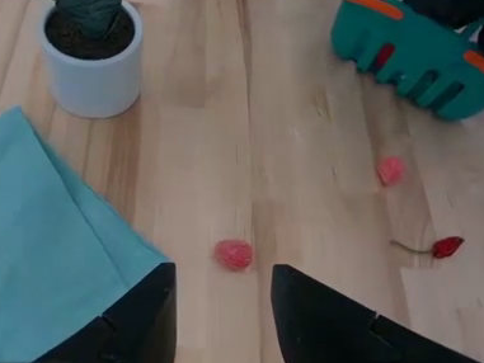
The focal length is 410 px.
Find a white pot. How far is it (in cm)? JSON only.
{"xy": [95, 84], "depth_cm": 37.1}
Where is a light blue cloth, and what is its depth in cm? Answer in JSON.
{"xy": [38, 254], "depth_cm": 33.6}
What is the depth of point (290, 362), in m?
0.093
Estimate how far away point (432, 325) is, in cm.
36.5
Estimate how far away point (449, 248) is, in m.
0.389
